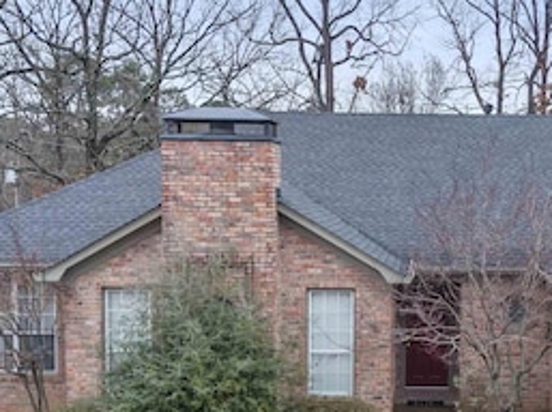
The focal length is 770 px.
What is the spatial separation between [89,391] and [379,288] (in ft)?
14.9

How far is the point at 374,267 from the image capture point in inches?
441

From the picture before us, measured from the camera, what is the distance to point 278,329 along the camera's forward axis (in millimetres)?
11420

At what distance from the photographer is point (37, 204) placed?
14.9 metres

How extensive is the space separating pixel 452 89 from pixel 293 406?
24.6m

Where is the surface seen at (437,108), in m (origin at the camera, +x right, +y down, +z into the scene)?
(7.52, -4.56, 35.74)

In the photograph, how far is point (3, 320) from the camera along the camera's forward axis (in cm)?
1308

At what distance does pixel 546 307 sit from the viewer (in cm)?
1115

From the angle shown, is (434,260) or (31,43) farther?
(31,43)

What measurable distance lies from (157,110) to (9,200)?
9140 millimetres

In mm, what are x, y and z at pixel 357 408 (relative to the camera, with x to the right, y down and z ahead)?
(1163, 2902, 10913)

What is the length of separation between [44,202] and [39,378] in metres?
3.41

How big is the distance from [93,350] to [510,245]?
6.50 m

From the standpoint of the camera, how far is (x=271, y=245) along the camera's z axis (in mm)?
11365

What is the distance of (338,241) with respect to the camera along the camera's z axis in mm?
11335

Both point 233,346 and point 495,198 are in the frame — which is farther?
point 495,198

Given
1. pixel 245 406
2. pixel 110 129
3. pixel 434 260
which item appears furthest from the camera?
pixel 110 129

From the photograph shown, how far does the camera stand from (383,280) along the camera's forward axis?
1144cm

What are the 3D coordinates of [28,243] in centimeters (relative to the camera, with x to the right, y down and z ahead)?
(-385, 65, 1356)

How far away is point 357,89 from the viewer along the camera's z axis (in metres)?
31.8

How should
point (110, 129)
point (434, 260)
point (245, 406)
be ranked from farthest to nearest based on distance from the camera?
point (110, 129), point (434, 260), point (245, 406)

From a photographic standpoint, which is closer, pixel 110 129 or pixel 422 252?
pixel 422 252

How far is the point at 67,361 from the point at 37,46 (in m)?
17.9
